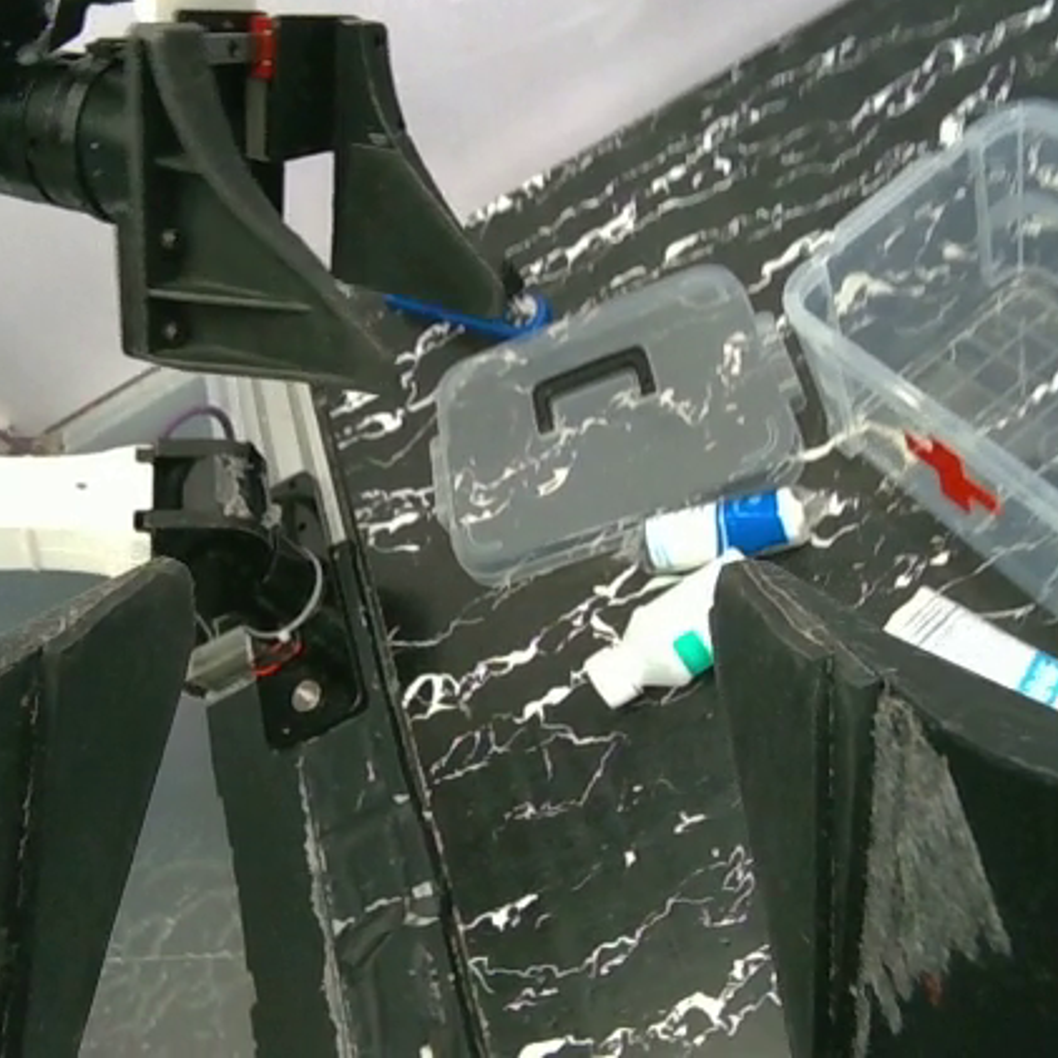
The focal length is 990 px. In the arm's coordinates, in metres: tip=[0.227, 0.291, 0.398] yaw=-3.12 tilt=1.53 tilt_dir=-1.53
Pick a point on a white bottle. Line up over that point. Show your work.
White bottle: at (667, 649)
Spot straight below the gripper: (823, 974)
Gap right in the picture ≈ -0.042 m
Gap up in the picture ≈ 0.145 m
Picture right, in the arm's axes = (cos(yaw), sin(yaw)) = (cos(-3.12), sin(-3.12)) = (-1.000, -0.022)
Picture up, in the arm's axes = (-sin(yaw), cos(yaw)) = (0.022, -1.000)
Move = gap right · picture right + gap up · picture up = -0.042 · (-1.000, -0.022) + 0.145 · (0.022, -1.000) = (0.045, -0.144) m
Target = tip + move = (0.227, 0.291) + (0.045, -0.144) = (0.272, 0.147) m
Length of the move = √(0.045² + (-0.144)²) = 0.151 m
Lined up already (within 0.02 m)? 0.151 ≥ 0.02, so no
